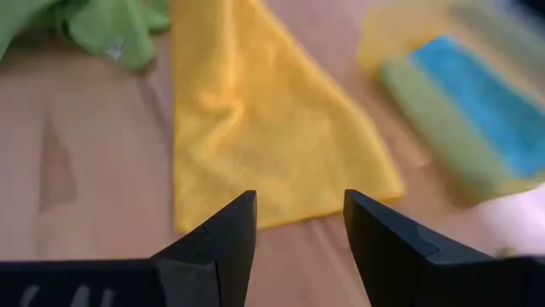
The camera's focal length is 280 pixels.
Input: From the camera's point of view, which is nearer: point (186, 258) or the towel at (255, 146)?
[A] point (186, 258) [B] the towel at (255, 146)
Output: [A]
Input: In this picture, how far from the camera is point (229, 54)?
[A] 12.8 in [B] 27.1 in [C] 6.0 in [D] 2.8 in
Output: [A]
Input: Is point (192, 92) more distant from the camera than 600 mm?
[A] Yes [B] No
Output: [B]
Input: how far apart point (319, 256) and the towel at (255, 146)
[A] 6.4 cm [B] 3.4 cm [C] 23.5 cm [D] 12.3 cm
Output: [D]
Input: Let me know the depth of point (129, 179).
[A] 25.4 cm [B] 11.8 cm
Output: [A]
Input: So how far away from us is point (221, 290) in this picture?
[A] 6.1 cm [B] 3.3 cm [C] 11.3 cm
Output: [A]
